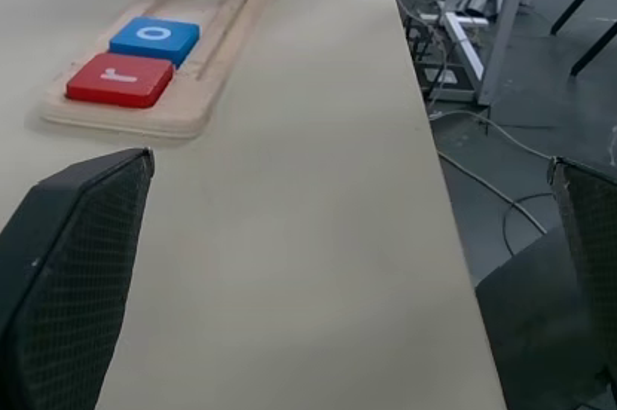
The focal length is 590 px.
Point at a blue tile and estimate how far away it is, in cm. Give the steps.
Position in the image: (162, 39)
Opposite edges: (118, 33), (193, 46)
Apparent size = sqrt((193 - 118)**2 + (46 - 33)**2) = 76 px
Real size ~ 3.2 cm
Depth = focal length * real size / apparent size = 590 * 3.2 / 76 = 24.8 cm
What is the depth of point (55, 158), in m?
0.18
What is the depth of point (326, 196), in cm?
17.8
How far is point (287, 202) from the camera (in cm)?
17.4
